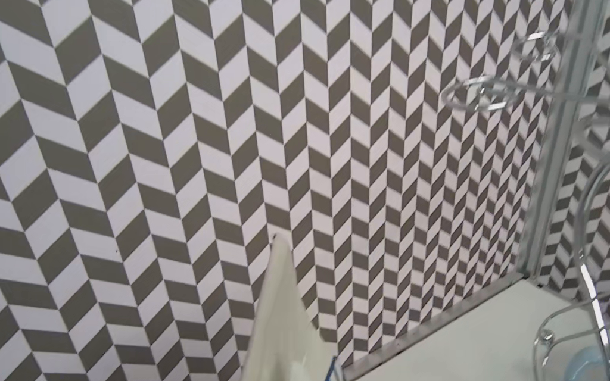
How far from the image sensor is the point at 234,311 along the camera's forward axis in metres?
0.386

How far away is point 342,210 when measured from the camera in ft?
1.393

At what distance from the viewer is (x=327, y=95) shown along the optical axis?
38.1 cm

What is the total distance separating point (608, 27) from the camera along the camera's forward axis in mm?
534

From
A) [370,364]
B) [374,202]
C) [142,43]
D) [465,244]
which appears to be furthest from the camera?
[465,244]

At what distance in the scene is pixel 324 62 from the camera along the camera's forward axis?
1.216ft

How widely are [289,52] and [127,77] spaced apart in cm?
12.7

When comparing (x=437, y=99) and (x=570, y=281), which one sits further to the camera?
(x=570, y=281)

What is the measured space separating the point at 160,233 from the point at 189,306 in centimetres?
7.3

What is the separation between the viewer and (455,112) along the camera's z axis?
18.64 inches

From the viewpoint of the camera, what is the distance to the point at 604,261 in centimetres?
57.0

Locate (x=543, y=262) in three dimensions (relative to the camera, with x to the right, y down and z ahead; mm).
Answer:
(413, 117, 652)

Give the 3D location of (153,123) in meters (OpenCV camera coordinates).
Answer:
(-0.107, -0.042, 0.309)

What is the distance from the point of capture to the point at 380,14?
387mm

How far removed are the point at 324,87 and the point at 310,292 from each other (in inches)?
7.78

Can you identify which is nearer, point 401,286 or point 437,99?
point 437,99

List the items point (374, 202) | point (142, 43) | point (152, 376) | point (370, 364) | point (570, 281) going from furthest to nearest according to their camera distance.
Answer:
point (570, 281)
point (370, 364)
point (374, 202)
point (152, 376)
point (142, 43)

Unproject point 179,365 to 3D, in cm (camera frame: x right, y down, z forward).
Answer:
(-11.8, 15.8, 36.7)

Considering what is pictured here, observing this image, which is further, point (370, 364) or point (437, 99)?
point (370, 364)

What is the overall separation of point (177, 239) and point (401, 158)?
252 mm

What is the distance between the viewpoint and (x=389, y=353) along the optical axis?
1.662 feet

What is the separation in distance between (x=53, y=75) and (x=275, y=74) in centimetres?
15.4

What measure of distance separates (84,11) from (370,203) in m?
0.292
